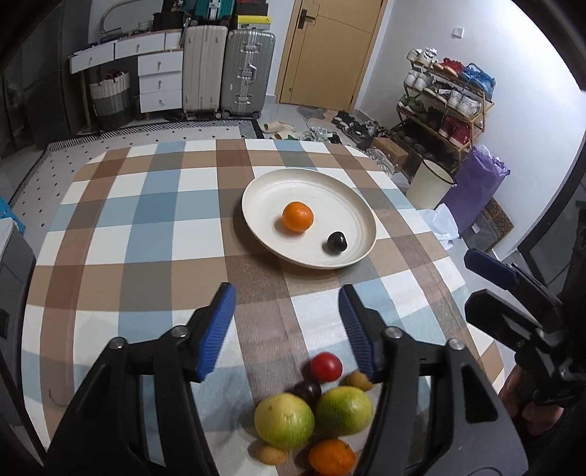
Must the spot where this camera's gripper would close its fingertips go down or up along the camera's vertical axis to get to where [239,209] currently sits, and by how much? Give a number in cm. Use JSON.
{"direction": "up", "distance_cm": 6.4}

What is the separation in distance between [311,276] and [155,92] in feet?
5.69

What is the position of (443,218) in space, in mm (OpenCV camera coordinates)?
(915, -70, 1092)

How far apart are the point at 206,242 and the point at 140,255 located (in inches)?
3.49

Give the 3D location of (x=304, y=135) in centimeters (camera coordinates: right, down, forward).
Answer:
(10.1, -55.7, 125.1)

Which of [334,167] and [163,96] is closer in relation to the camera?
[334,167]

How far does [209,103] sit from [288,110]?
0.79 m

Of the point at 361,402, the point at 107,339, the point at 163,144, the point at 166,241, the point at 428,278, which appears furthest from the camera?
the point at 163,144

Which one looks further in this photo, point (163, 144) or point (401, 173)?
point (401, 173)

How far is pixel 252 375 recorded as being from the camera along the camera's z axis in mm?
179

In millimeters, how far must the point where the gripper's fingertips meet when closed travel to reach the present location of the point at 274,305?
114

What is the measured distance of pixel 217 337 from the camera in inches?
3.32

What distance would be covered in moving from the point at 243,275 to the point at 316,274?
88 mm

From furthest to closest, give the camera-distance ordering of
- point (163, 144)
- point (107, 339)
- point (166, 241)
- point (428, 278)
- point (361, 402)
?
point (163, 144), point (428, 278), point (166, 241), point (107, 339), point (361, 402)

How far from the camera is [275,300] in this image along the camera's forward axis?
0.24m

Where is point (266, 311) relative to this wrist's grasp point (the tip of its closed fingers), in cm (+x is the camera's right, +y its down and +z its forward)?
(-2.1, 5.1, 9.7)

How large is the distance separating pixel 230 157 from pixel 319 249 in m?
0.25

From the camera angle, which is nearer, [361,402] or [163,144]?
[361,402]

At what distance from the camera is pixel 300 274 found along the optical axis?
268 millimetres

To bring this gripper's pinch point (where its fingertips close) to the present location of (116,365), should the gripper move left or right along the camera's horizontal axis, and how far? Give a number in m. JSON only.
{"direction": "left", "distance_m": 0.058}

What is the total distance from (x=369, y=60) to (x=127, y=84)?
233.5 centimetres

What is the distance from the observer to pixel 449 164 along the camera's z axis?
1.18 m

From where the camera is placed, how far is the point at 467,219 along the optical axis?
1.06m

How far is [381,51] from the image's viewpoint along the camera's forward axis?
1696 millimetres

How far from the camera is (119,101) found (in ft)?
3.71

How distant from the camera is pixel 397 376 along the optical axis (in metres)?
0.05

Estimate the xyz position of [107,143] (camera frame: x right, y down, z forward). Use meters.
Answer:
(-1.246, -0.601, 1.115)
